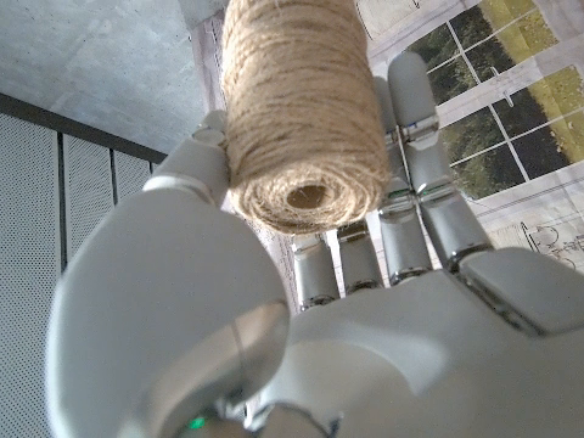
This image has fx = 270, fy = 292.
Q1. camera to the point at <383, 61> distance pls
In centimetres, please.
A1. Approx. 60.0 cm.

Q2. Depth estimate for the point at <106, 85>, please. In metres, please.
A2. Approx. 1.142 m.

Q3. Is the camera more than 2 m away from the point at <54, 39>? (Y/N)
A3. N.

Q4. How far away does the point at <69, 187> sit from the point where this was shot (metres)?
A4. Approx. 1.140 m.

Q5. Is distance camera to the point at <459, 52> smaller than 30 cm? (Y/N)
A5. N.

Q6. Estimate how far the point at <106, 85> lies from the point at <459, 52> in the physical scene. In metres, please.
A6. Approx. 1.253 m.

